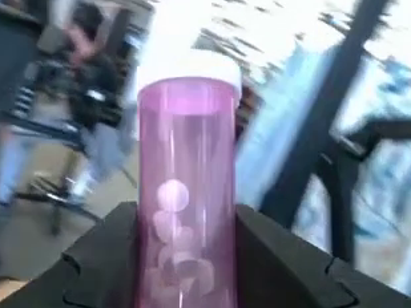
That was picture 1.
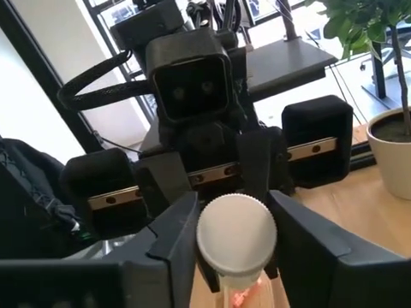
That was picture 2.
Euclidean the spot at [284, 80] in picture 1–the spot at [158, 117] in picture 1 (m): 3.3
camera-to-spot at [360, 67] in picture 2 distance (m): 3.3
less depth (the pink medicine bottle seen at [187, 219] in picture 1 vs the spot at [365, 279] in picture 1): spot at [365, 279] in picture 1
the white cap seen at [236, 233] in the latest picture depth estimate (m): 0.1
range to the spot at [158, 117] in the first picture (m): 0.1
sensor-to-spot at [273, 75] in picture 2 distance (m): 1.0
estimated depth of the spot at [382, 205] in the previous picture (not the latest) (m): 2.6
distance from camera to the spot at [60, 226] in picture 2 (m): 0.8
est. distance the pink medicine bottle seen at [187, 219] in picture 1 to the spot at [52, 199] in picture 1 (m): 2.9
